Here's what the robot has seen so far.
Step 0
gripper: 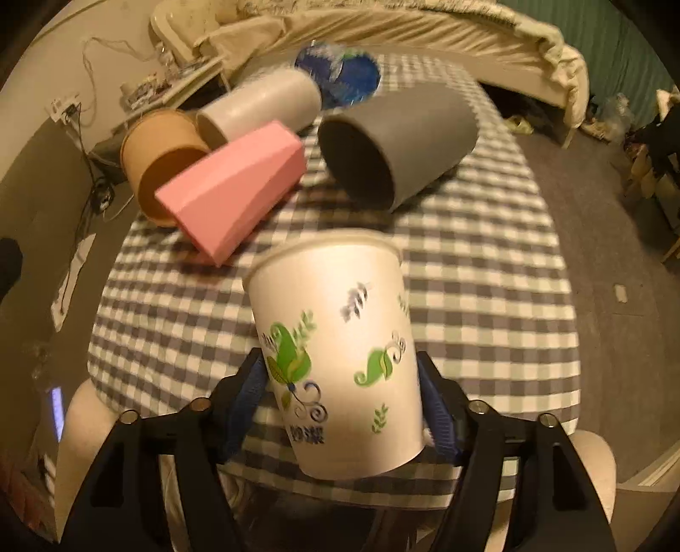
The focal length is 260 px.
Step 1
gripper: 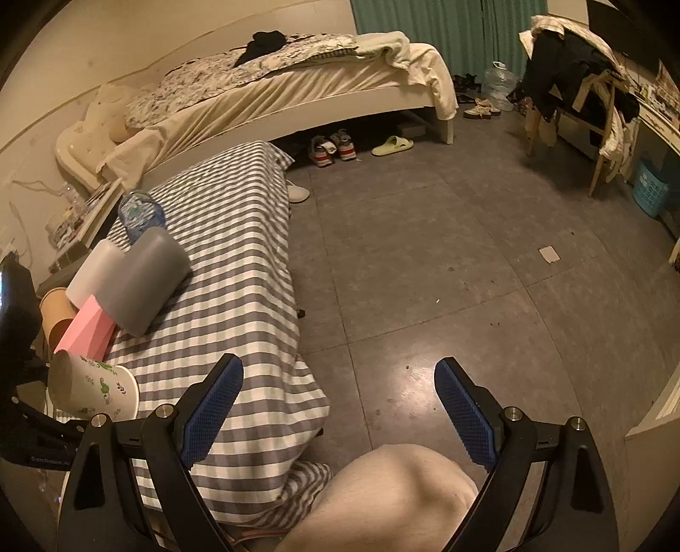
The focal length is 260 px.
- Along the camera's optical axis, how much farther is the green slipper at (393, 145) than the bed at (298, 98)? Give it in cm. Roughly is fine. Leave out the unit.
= 29
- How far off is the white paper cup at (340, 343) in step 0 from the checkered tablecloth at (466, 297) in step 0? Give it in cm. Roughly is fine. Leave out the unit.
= 10
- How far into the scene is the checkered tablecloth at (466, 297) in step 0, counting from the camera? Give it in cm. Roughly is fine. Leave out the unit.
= 14
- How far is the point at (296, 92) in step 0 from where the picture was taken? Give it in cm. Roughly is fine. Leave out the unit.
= 18
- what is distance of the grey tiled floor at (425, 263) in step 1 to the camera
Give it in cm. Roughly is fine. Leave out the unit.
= 83
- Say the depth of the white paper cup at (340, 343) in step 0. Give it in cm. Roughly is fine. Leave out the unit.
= 8
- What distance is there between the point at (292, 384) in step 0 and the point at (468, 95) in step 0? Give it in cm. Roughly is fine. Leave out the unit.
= 37
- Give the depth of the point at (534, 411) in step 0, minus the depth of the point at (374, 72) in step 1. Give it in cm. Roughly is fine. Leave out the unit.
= -81
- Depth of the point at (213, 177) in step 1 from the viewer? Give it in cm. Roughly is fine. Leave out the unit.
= 39
